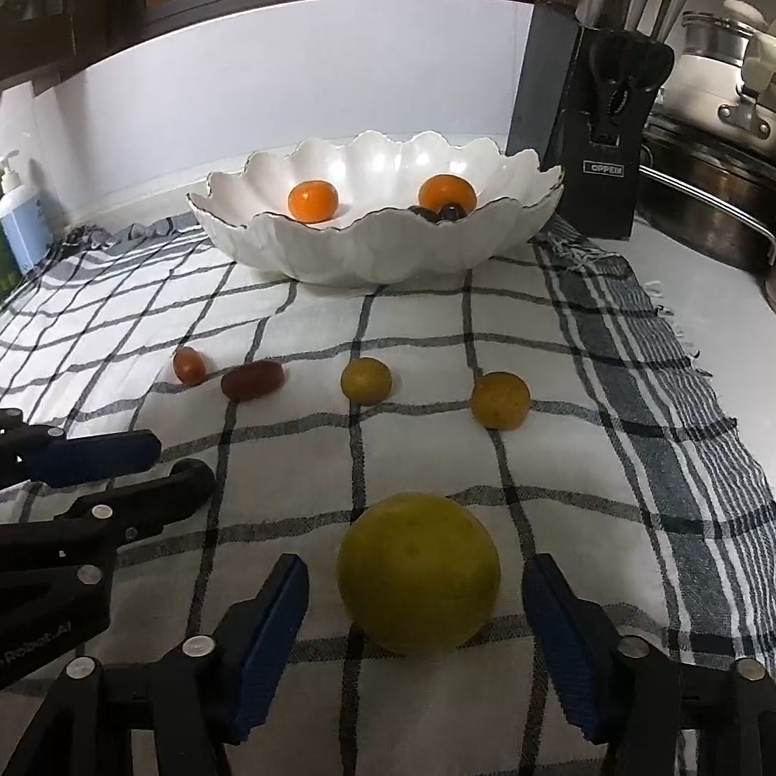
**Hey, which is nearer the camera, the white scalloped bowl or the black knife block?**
the white scalloped bowl

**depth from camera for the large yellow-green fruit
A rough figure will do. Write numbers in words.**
one hundred four millimetres

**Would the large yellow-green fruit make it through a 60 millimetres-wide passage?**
yes

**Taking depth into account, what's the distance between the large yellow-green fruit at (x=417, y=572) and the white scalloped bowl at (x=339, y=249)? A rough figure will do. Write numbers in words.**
one hundred seventy-seven millimetres

